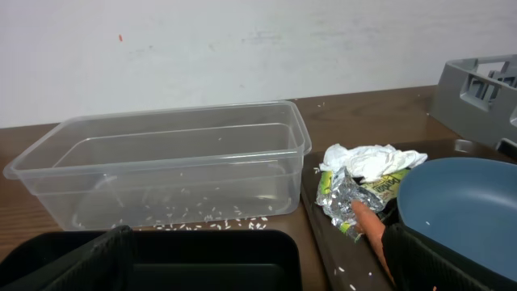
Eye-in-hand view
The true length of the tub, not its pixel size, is 29.8 centimeters.
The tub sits 26.5 centimeters from the camera.
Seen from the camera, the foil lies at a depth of 30.6 centimeters.
